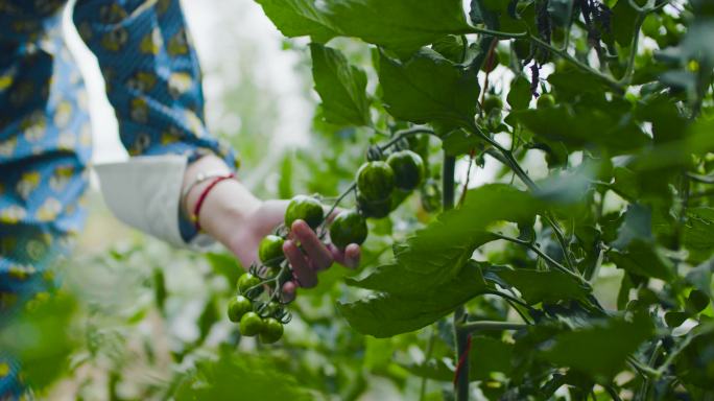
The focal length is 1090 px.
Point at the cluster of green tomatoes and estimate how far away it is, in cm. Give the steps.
Position in the image: (340, 230)
Edge pixels: (232, 320), (413, 152)
Apparent size = √((413 − 232)² + (320 − 152)²) = 247 px
True size ≈ 21.3 cm
Distance = focal length × true size ÷ apparent size = 1090 × 21.3 ÷ 247 = 94.0 cm
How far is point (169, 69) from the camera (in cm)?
140.1
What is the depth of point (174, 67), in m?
1.410
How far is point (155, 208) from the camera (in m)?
1.368
